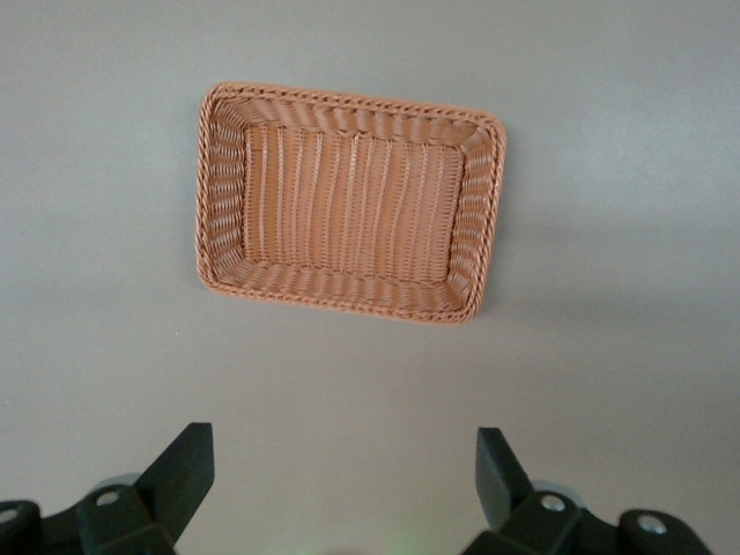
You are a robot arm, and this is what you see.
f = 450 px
Right now, the brown basket @ x=353, y=202 is 424 mm from the gripper tips.
